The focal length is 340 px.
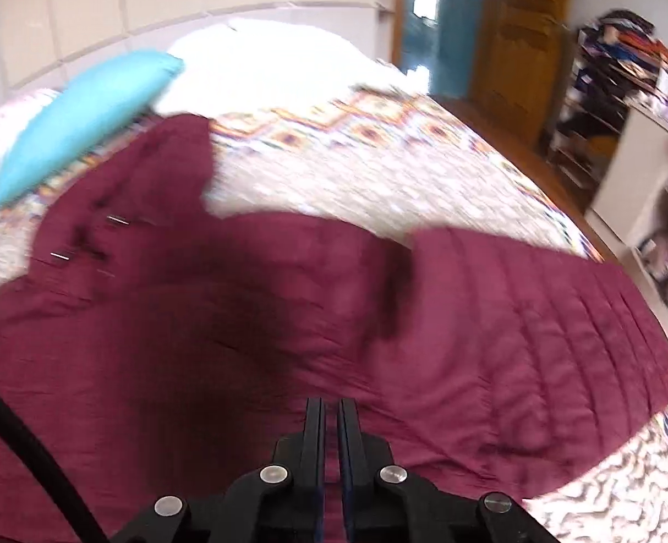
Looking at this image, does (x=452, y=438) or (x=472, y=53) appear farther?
(x=472, y=53)

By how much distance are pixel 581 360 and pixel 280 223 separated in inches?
9.12

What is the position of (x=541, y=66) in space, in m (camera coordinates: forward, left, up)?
(1.676, -1.398, 1.462)

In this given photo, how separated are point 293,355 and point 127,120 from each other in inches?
25.24

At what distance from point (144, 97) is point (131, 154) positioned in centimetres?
32.5

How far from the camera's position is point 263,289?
0.205 m

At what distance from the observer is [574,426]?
0.146 metres

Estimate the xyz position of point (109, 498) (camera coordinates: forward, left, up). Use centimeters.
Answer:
(11.6, 11.8, -11.3)

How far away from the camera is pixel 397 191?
0.328m

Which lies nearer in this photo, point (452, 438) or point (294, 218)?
point (452, 438)

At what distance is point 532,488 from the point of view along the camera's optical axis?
127mm

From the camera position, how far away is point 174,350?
17.1cm

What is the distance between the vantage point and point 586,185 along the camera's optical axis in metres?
1.522

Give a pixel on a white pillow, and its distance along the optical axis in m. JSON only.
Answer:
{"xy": [267, 56], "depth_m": 0.515}

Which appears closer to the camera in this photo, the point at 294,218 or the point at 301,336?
the point at 301,336

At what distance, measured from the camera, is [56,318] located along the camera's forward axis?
7.34 inches

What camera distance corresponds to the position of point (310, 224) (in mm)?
245

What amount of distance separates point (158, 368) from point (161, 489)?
2.62 inches
